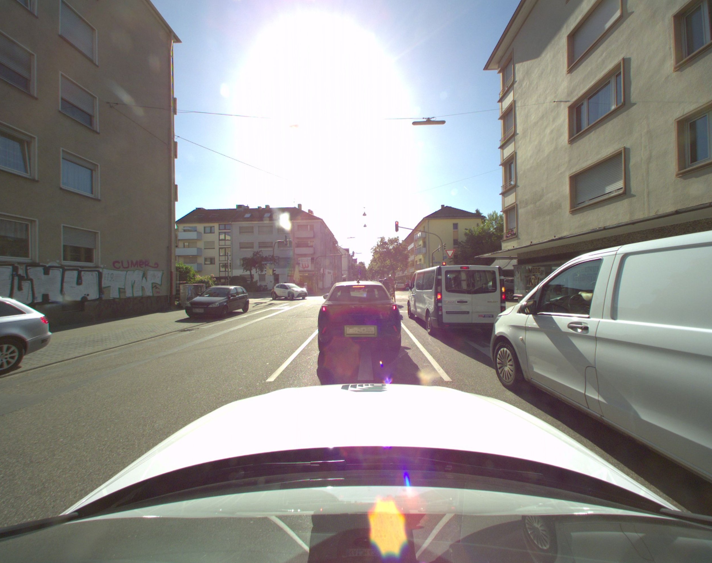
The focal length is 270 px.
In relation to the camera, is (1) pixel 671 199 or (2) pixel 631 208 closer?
(1) pixel 671 199

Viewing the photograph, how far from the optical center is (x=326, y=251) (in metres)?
54.4

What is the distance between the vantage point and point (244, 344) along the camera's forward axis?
693 centimetres

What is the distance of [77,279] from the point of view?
10.6 meters

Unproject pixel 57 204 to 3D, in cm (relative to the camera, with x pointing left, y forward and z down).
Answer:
(1066, 997, -271)

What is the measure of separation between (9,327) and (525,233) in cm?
1771

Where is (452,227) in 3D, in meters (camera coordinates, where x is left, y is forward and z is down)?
(-16.78, 47.31, -9.29)

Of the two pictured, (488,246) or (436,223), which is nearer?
(488,246)

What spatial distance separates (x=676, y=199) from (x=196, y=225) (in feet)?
185

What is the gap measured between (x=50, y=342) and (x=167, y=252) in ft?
34.5

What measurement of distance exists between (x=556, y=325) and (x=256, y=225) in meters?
50.8

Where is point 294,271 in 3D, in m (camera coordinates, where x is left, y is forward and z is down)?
(10.67, 48.34, -1.72)

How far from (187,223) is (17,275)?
45870 mm

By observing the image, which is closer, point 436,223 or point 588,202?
point 588,202

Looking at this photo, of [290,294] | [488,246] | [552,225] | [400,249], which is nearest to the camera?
[552,225]

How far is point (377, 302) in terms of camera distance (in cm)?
561

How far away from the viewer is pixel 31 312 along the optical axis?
5.61 meters

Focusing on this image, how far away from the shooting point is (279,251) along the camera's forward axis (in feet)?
159

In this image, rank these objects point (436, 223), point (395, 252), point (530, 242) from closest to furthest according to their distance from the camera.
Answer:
point (530, 242) → point (436, 223) → point (395, 252)

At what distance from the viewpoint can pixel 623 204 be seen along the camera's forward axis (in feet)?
28.0

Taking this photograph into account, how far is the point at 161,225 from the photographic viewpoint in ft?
49.0

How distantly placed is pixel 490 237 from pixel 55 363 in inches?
1749

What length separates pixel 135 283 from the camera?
13.2 metres
